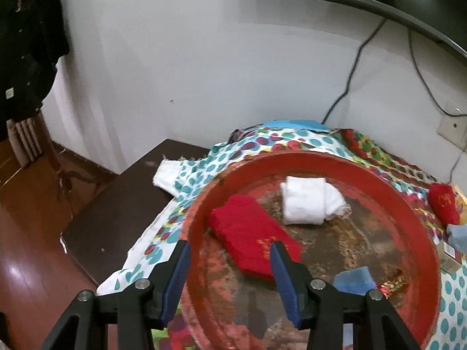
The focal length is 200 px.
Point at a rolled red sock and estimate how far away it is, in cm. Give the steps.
Pixel: (250, 230)
Opposite edges: (230, 255), (276, 220)
Apparent span = √((276 − 230)² + (255 − 220)²) = 58 px
Actual span ≈ 5.7 cm
Distance = focal length × actual span / apparent span = 200 × 5.7 / 58 = 19.7 cm
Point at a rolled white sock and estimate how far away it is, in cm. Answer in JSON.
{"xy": [310, 200], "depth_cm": 22.5}
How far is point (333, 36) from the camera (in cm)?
28.6
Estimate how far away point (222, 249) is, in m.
0.22
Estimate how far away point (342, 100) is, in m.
0.37
